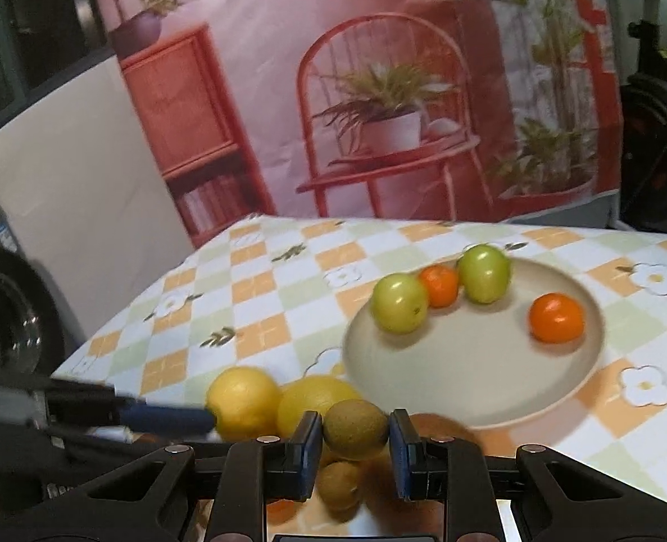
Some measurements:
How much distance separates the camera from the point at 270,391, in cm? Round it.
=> 27 centimetres.
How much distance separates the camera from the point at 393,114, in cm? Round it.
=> 92 centimetres.
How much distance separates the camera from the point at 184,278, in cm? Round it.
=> 60 centimetres.
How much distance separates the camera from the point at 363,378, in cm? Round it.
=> 29 centimetres.
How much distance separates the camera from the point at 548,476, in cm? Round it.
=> 7 centimetres.
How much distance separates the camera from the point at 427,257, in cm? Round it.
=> 45 centimetres.
